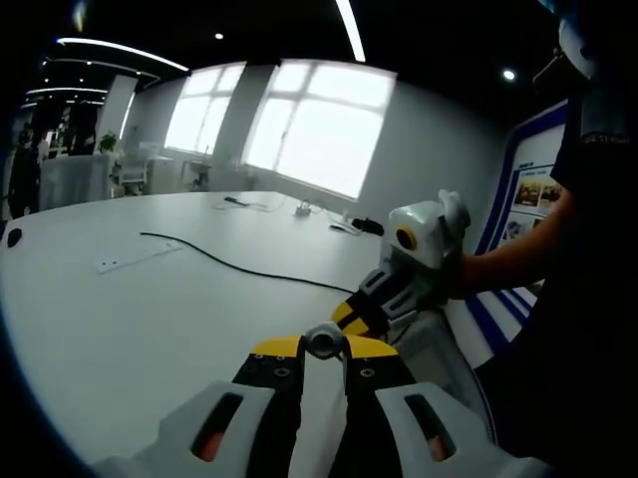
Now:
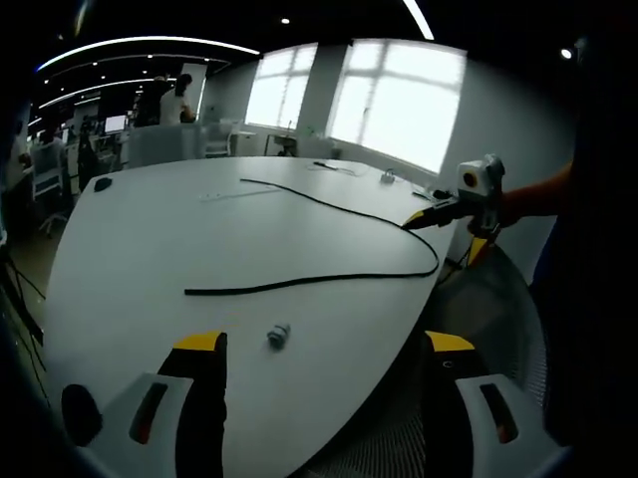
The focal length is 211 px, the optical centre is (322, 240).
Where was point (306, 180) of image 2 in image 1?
[216, 224]
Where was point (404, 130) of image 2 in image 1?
[322, 156]
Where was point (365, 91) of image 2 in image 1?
[286, 114]
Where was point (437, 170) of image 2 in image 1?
[355, 196]
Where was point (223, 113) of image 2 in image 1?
[145, 134]
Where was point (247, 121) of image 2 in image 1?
[166, 145]
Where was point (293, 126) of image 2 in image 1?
[210, 152]
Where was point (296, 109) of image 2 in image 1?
[214, 133]
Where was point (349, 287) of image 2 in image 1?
hidden
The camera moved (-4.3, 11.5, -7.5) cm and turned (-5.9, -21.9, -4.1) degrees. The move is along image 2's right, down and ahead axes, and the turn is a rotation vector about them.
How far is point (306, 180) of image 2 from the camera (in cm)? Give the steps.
Same point in image 1: (216, 224)
Lens distortion: too large to triangulate
Depth ~ 93.5 cm
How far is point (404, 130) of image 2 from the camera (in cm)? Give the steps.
Same point in image 1: (322, 156)
Lens distortion: too large to triangulate
Depth ~ 225.9 cm
